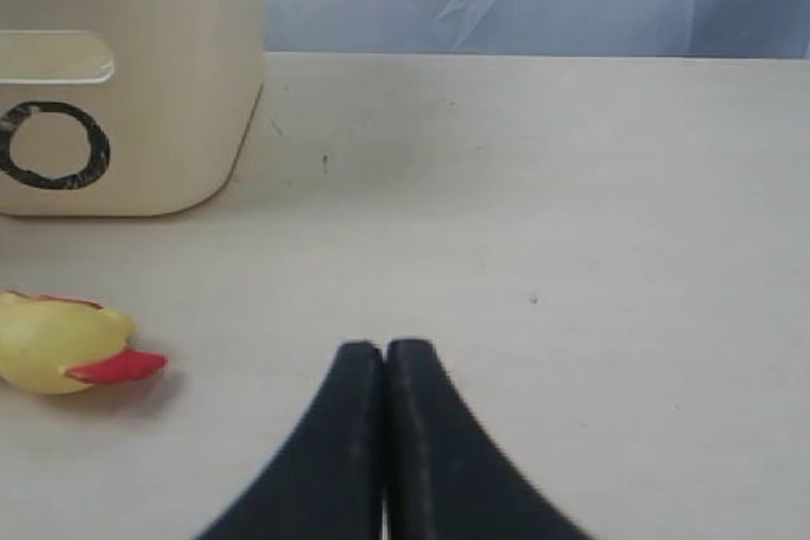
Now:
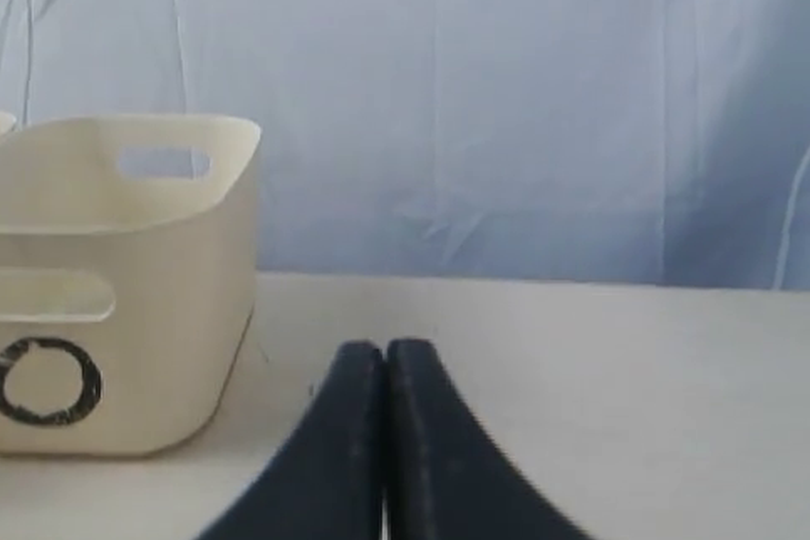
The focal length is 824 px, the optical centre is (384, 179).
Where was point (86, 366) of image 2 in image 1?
[91, 130]
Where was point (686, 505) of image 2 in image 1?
[703, 257]
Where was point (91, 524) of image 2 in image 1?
[111, 279]
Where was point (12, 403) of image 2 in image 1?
[20, 167]
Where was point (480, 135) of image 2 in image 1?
out of view
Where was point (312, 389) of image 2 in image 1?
[326, 159]
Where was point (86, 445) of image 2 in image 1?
[101, 207]
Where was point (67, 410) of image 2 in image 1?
[78, 173]
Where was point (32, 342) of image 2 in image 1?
[33, 107]
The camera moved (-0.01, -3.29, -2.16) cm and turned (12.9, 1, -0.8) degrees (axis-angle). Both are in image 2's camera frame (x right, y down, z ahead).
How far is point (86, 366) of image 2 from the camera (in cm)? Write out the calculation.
In image 1: (91, 130)
Lens distortion: small
With the camera's turn undone = (91, 130) rotated by (-12.9, -1, 0.8) degrees = (71, 313)
Parallax in y = 313 - 366 = -53 px
Pixels from centre = 313 - 179 = 134 px
Depth = (focal length · move down - pixels from centre · move ahead) / parallax = (824 · (-3.29) - 134 · (-2.16)) / (-53) = (-2710.96 - (-289.44)) / (-53) = -2421.52 / (-53) = 45.7 cm
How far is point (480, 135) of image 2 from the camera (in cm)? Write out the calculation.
In image 1: out of view, so can't triangulate
Estimated depth ≈ 80.4 cm
